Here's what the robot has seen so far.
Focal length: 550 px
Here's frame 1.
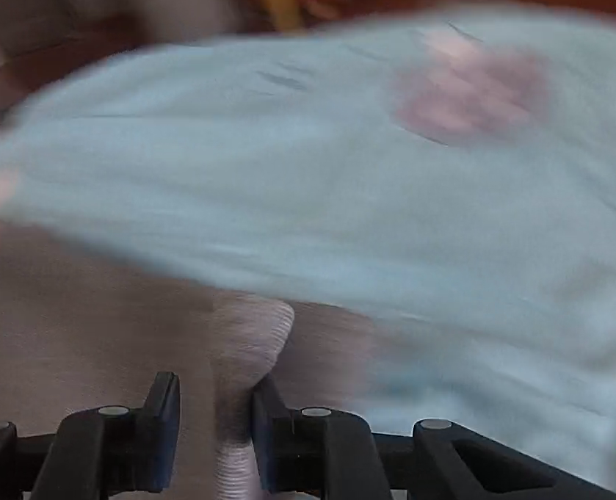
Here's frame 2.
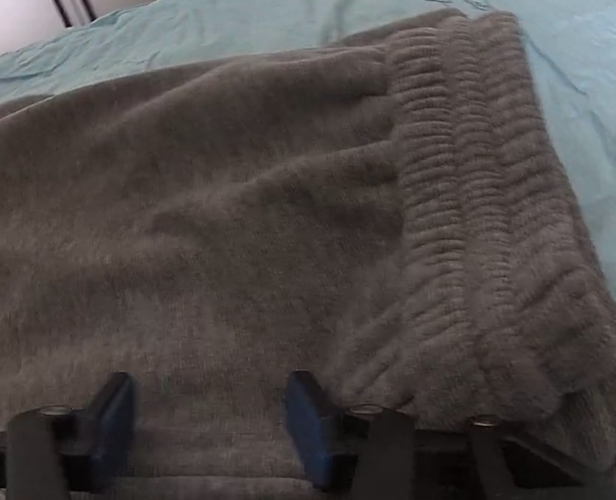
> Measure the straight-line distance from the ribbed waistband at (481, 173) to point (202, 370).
The estimated distance from point (202, 370) to the ribbed waistband at (481, 173) is 3.9 in.
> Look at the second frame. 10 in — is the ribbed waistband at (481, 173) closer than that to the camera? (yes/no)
Yes
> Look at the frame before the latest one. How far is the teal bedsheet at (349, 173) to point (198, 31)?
The teal bedsheet at (349, 173) and point (198, 31) are 63.6 in apart.
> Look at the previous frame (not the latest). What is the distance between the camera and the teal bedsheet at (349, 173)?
From where the picture was taken, the teal bedsheet at (349, 173) is about 12.7 in away.
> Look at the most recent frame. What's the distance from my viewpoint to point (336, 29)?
Measured from the camera, point (336, 29) is 15.4 in away.
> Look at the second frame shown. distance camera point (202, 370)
Point (202, 370) is at a depth of 6.2 in.
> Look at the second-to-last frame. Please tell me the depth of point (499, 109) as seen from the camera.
The depth of point (499, 109) is 12.5 in.
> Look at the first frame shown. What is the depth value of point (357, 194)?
The distance from the camera to point (357, 194) comes out to 12.3 in.
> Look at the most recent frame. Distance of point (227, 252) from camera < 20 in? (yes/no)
Yes
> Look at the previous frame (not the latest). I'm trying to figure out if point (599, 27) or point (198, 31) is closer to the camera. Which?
For point (599, 27) versus point (198, 31), closer to the camera is point (599, 27).
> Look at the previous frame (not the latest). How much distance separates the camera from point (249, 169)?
The estimated depth of point (249, 169) from the camera is 13.9 in.
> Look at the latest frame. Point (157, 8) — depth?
Point (157, 8) lies at roughly 20.6 in from the camera.
